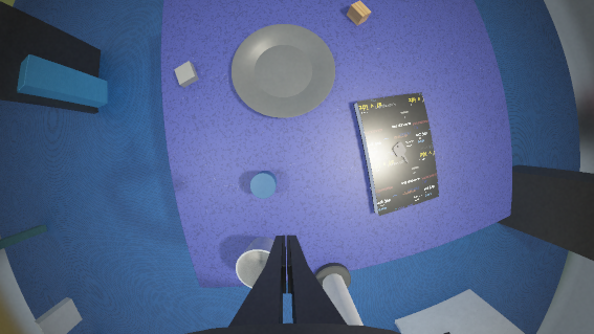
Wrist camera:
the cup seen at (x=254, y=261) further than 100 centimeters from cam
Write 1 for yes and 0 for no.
0

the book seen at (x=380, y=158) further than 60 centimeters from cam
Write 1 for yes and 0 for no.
0

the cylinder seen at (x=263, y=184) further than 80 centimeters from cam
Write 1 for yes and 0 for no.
0

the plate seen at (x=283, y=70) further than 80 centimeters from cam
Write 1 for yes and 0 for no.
0

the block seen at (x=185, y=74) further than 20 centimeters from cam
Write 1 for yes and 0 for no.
1

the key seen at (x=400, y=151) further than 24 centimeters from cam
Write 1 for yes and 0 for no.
1

